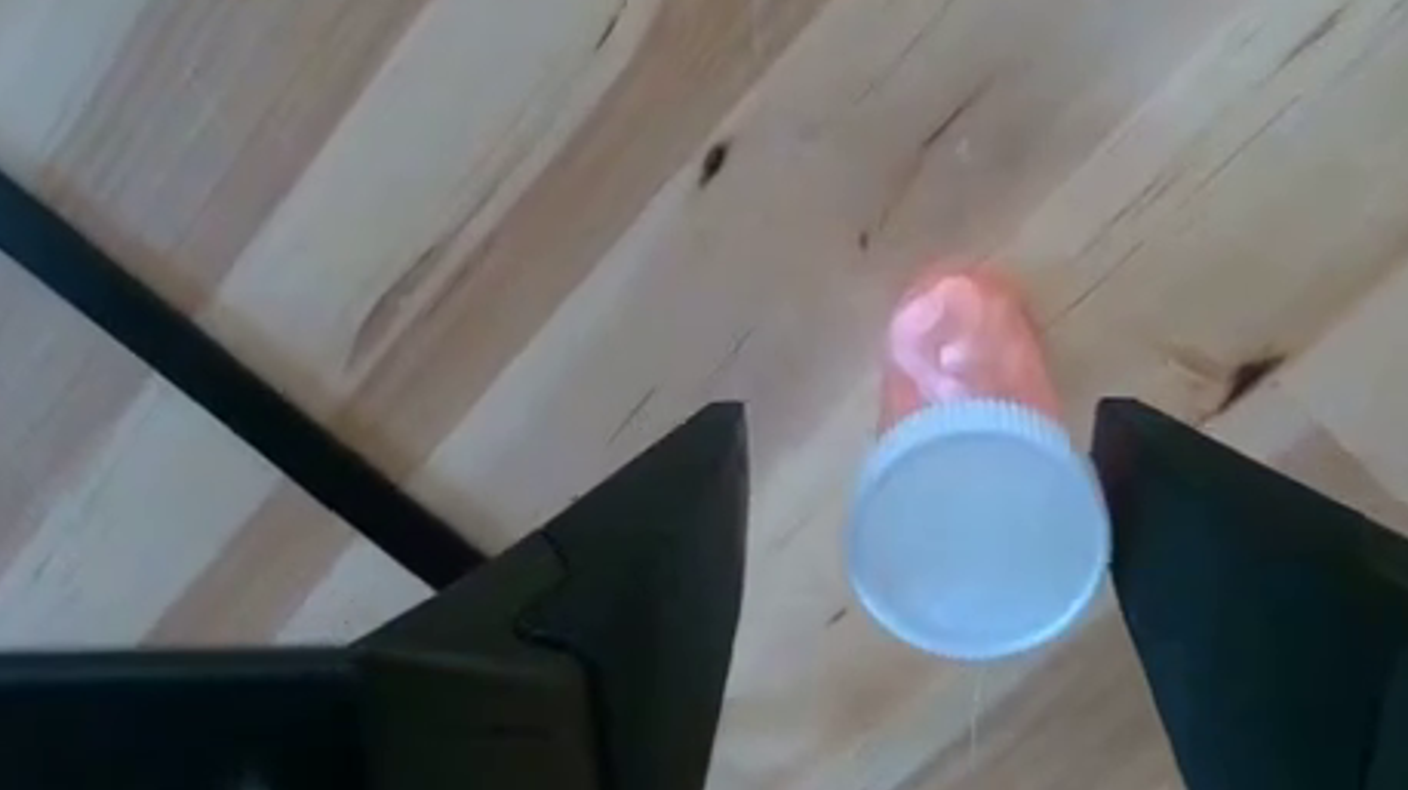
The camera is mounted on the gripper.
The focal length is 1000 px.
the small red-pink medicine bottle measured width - 0.022 m
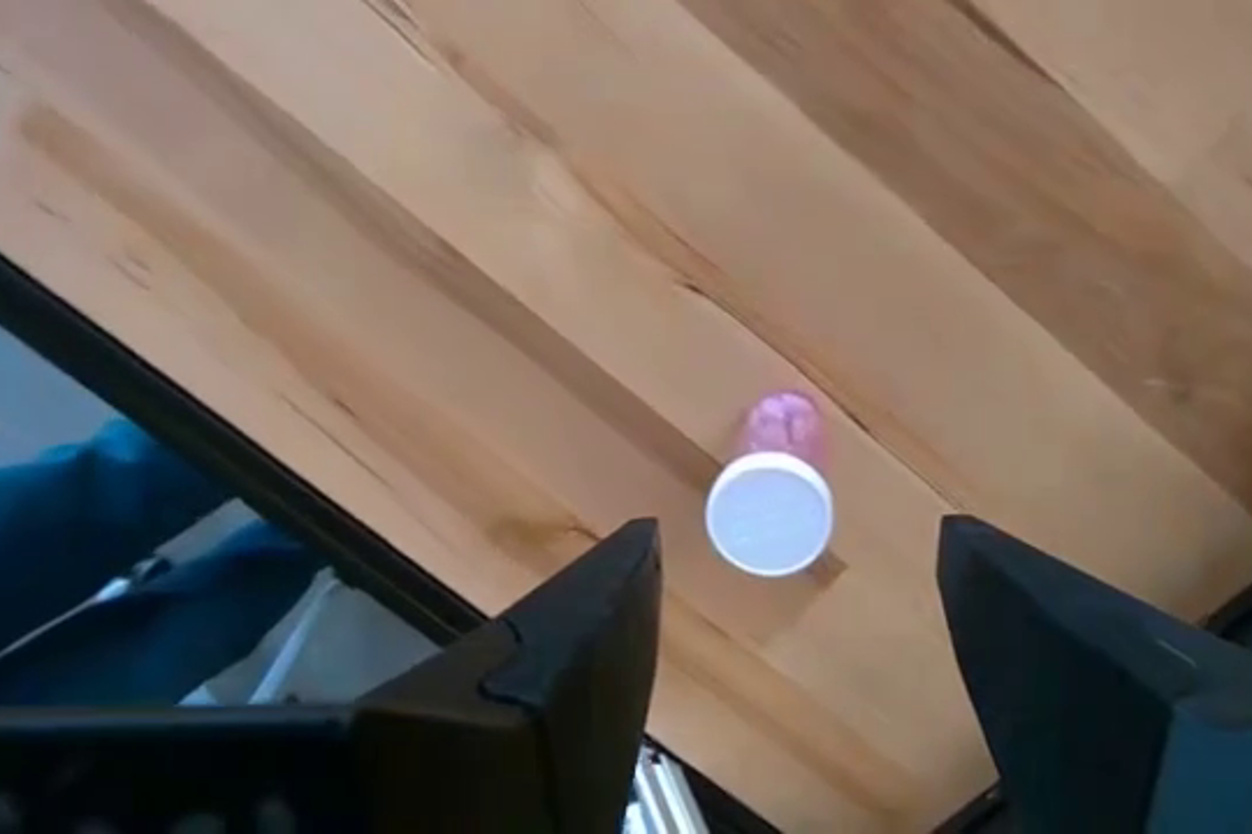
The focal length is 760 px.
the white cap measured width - 0.026 m
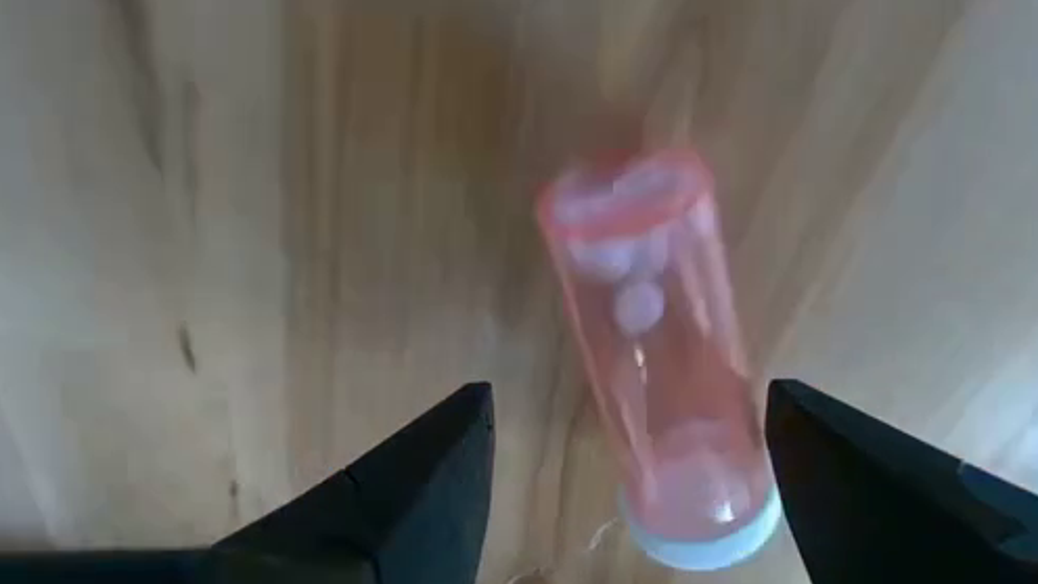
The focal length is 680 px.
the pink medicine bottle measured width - 0.025 m
